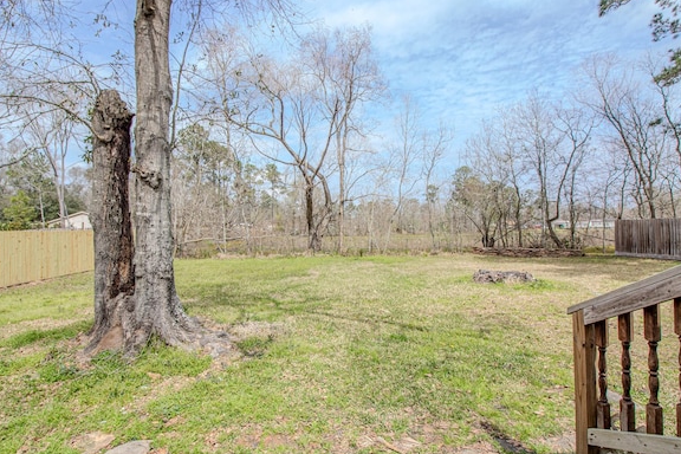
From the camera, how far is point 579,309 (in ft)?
5.37

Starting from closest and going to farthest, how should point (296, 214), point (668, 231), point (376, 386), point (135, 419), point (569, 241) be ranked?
point (135, 419), point (376, 386), point (668, 231), point (569, 241), point (296, 214)

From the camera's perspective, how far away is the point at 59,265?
951 centimetres

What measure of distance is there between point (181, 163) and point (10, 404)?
1476cm

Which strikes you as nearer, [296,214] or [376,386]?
[376,386]

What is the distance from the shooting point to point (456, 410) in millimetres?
2317

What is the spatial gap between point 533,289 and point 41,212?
33.2 meters

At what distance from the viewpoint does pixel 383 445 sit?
1937mm

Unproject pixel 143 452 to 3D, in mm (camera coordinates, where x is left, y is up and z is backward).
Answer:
(1086, -1242, -1872)

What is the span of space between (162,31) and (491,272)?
6.99 metres

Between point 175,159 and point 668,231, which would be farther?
point 175,159

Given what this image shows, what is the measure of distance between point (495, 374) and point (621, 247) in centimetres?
1381

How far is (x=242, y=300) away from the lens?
5.80m

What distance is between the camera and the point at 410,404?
7.84ft

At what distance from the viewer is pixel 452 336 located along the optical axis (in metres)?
3.90

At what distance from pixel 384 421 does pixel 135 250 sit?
105 inches

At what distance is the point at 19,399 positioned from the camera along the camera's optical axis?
2.44m

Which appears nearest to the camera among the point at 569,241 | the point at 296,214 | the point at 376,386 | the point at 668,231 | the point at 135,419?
the point at 135,419

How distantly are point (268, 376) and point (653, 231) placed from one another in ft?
47.9

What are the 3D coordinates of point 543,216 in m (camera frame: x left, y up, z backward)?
(-8.83, 0.43, -15.23)

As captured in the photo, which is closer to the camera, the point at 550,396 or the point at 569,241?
the point at 550,396

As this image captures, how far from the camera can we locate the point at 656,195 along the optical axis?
1402 centimetres

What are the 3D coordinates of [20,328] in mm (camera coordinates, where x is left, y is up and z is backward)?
(4025, -1273, -4248)
